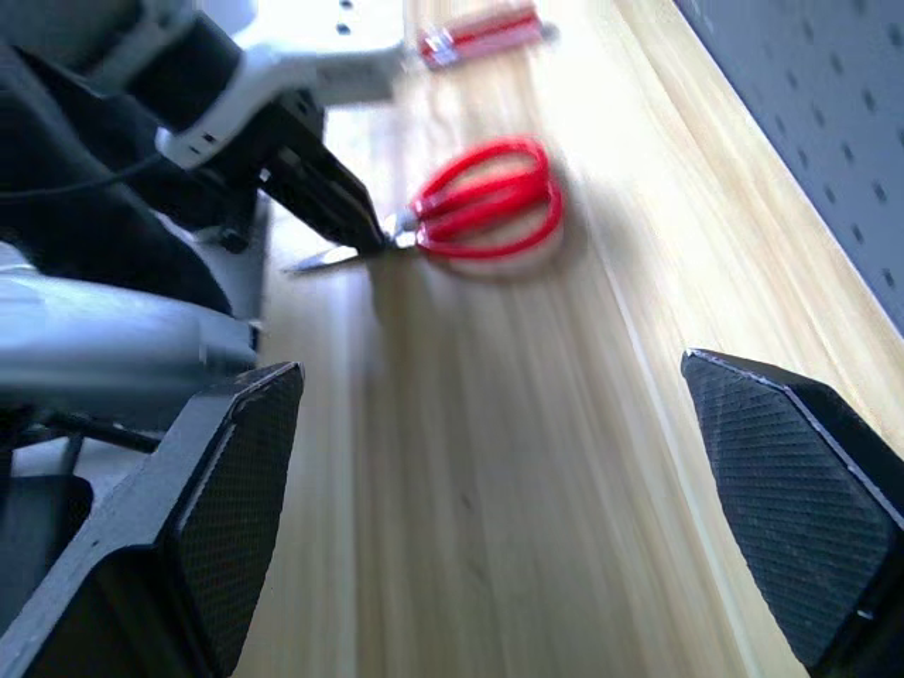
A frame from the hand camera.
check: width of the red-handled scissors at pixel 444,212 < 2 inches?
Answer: no
